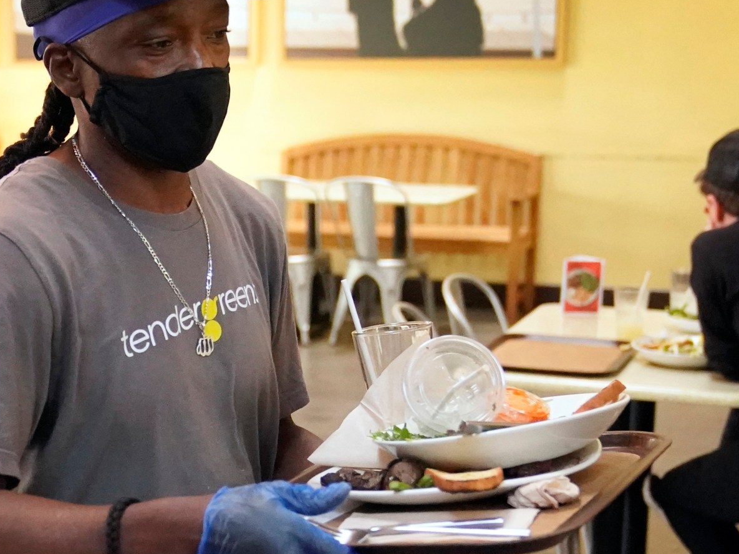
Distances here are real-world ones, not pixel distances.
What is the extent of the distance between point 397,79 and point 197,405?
22.0ft

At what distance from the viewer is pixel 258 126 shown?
8092mm

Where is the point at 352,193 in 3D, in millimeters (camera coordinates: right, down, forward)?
(-90, -422, 6405)

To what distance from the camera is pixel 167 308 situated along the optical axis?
47.1 inches

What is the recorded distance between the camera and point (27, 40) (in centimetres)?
859

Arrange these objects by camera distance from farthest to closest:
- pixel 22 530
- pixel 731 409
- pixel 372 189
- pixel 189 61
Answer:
pixel 372 189, pixel 731 409, pixel 189 61, pixel 22 530

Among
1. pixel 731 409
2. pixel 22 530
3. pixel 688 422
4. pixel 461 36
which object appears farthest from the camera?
pixel 461 36

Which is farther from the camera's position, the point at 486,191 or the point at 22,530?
the point at 486,191

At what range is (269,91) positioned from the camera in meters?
8.04

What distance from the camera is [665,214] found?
7373 millimetres

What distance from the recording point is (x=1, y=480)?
1.05 metres

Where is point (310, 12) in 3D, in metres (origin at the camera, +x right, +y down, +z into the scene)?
(-0.37, -1.64, 7.83)

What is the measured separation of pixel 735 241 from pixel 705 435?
7.51ft

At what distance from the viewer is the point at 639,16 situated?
24.0ft

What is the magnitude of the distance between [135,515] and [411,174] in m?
6.83

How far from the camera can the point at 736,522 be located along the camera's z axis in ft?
9.87

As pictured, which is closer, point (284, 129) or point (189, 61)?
point (189, 61)

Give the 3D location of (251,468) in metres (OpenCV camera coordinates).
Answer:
(-0.12, 0.20, 1.31)

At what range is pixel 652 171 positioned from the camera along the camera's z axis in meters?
7.38

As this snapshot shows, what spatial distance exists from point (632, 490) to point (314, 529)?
8.47 feet

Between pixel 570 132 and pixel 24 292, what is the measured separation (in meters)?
6.66

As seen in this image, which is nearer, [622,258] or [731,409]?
[731,409]

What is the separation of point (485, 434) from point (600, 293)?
2.56 m
